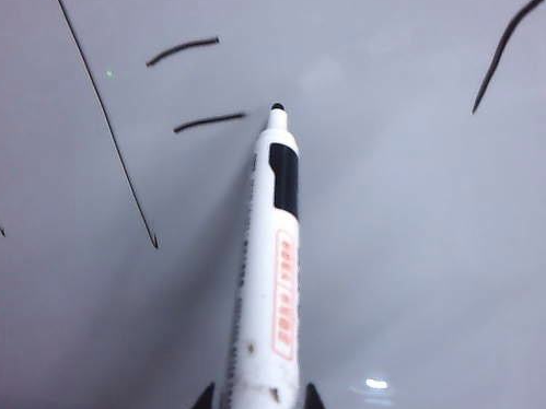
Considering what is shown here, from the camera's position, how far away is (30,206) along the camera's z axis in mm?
264

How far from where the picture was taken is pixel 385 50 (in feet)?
0.52

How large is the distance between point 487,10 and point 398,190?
0.232ft

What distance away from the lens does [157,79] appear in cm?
19.3

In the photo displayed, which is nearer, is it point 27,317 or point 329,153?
point 329,153

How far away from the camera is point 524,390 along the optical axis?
0.762 feet

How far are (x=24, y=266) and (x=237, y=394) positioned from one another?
248 mm

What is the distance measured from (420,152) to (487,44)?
0.141ft

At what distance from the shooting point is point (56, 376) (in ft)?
1.23

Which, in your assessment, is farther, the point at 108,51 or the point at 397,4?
the point at 108,51

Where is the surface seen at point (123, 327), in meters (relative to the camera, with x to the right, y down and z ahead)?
(-0.089, 0.074, 0.307)

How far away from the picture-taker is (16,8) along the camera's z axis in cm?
19.4

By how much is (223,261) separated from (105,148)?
7.5cm

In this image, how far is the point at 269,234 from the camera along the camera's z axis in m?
0.12

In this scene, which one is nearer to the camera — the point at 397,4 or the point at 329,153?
the point at 397,4

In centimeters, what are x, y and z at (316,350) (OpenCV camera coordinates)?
(2.3, 7.7, 26.3)

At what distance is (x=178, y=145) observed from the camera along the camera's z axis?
0.685ft
